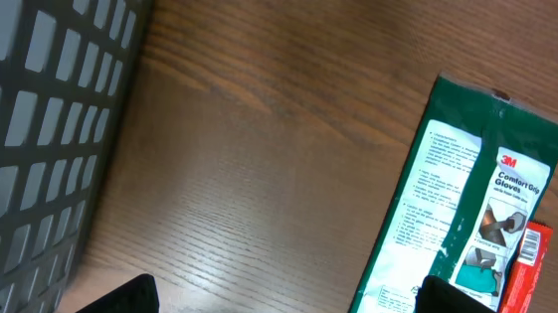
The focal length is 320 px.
If a vertical line through the gripper splits the frame and I delete the piece lacking the green pack near (484, 153), is it the left or right piece that gets deleted?
left
Sliding the camera sideways to centre the grey basket near (51, 49), which way should it move, left or right?
left
